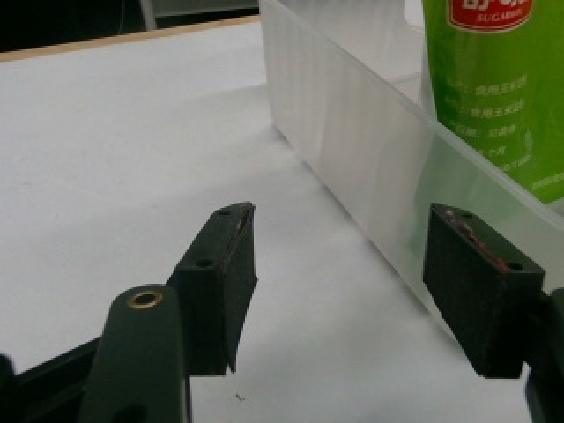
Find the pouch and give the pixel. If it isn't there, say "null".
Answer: 536,90
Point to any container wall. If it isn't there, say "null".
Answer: 344,133
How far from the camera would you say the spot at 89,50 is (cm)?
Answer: 36.5 cm
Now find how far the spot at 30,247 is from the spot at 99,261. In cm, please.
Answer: 3.9 cm
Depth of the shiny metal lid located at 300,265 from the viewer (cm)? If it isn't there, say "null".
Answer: null
